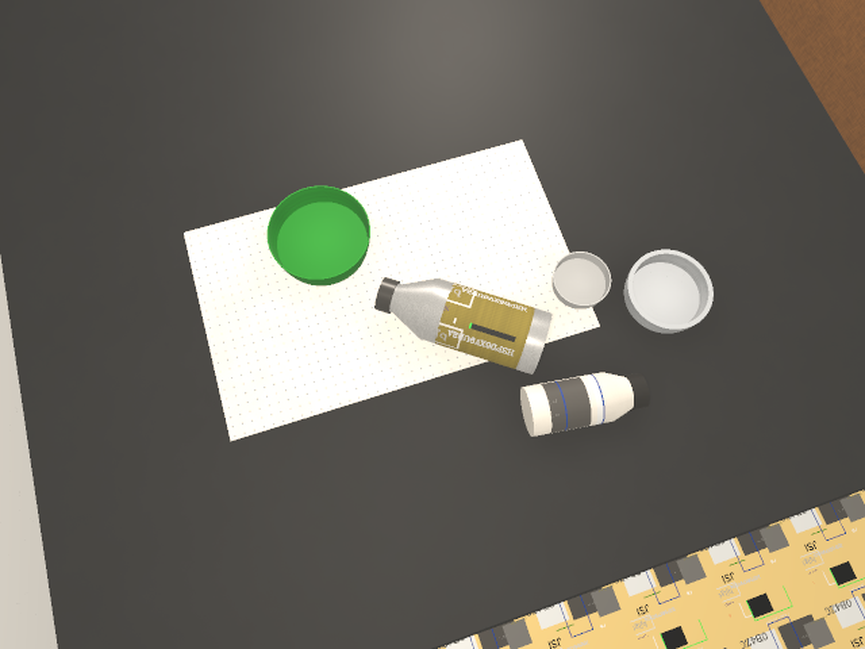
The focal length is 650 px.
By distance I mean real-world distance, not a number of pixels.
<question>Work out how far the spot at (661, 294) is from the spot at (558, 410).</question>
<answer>16.3 cm</answer>
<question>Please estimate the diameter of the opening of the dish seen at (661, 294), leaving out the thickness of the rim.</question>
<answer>6.8 cm</answer>
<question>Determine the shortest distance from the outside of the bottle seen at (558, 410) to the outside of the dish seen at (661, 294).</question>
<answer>4.9 cm</answer>
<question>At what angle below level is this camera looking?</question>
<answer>72 degrees</answer>
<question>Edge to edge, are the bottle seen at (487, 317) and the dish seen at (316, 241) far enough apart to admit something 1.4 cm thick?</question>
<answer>yes</answer>
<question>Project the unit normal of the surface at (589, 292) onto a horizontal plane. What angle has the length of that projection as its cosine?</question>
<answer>90 degrees</answer>
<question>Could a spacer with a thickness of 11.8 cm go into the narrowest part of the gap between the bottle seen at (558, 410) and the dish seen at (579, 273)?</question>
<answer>no</answer>
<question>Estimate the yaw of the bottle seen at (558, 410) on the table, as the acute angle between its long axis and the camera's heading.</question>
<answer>77 degrees</answer>
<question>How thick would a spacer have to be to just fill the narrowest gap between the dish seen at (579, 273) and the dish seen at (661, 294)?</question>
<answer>1.4 cm</answer>
